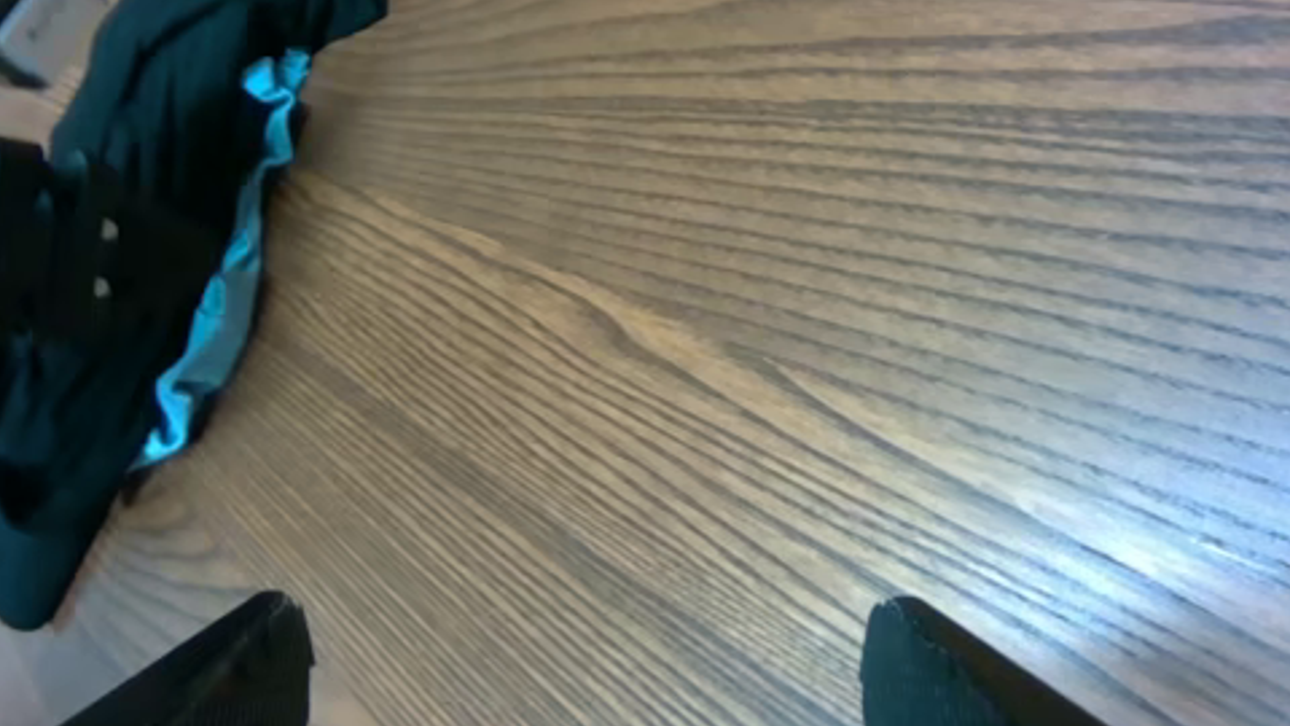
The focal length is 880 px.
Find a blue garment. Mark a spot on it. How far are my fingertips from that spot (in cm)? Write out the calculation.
Where the fingertips would meet: pixel (581, 642), depth ~ 9.5 cm
Blue garment: pixel (200, 375), depth ~ 39.0 cm
Forward = object depth - fingertip depth = 39.0 - 9.5 = 29.5 cm
Right of the fingertips ~ -17.2 cm
Down from the fingertips ~ -1.1 cm
Total distance = sqrt(forward**2 + right**2 + down**2) = sqrt(29.5**2 + (-17.2)**2 + (-1.1)**2) = 34.2 cm
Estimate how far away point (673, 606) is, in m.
0.24
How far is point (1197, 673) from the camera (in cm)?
17.4
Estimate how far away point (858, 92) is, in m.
0.26
